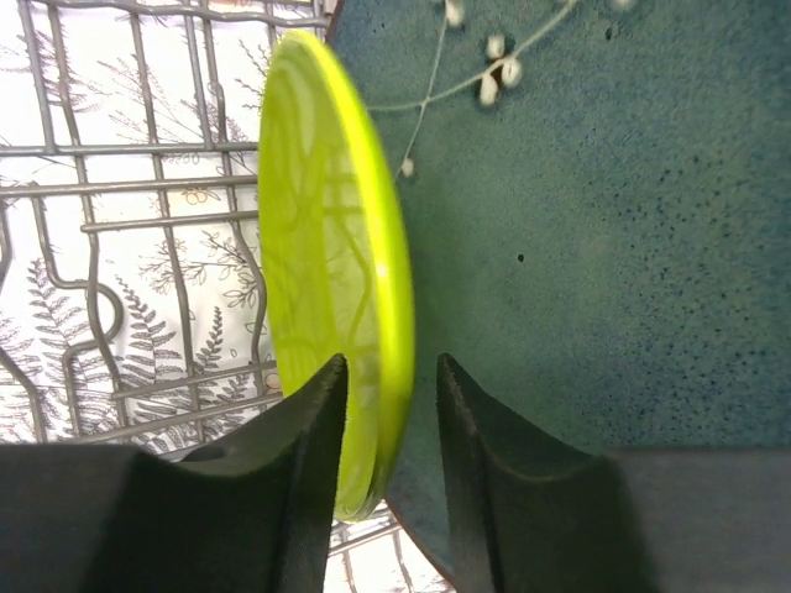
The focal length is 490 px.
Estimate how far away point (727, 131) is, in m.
0.081
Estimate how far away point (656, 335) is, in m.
0.103
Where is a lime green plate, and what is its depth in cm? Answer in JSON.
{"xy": [334, 241], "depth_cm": 17.9}
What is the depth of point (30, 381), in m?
0.191
